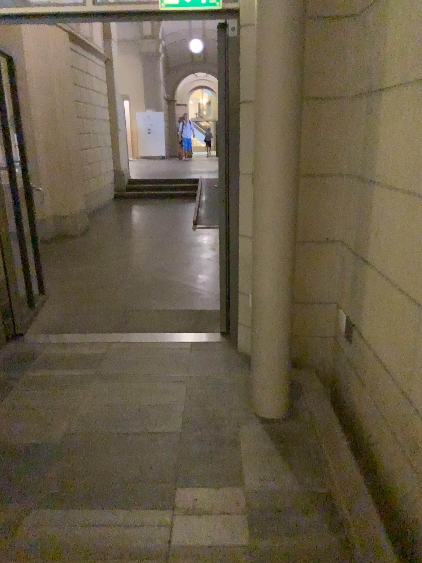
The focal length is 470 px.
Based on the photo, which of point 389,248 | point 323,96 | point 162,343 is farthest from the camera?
point 162,343

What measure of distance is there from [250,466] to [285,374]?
2.17 ft

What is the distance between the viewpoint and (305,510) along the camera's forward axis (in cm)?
190

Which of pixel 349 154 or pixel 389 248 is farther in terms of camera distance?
pixel 349 154

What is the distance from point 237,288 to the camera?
3.19 m

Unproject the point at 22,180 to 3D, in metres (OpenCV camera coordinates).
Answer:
(-1.49, -0.75, 3.69)

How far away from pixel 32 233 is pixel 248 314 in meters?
1.88

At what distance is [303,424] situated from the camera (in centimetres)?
239

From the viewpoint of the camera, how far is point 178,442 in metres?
2.33

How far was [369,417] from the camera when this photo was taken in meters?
2.27

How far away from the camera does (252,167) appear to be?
2717 millimetres

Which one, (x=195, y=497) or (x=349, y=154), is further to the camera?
(x=349, y=154)

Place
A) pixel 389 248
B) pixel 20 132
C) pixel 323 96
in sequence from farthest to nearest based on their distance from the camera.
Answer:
pixel 20 132 → pixel 323 96 → pixel 389 248

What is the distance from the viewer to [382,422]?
2.11 m

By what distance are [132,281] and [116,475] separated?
2.79m

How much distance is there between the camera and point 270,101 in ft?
6.69

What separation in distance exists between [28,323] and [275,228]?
2.31 m

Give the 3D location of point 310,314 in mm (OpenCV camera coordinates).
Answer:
(644, 253, 3006)

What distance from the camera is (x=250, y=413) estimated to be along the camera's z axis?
8.39ft

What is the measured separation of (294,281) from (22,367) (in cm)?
187

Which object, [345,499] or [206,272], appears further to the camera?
[206,272]

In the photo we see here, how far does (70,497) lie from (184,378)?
3.57 ft

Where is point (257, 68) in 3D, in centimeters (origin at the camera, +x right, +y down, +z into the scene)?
(26, -114, 258)
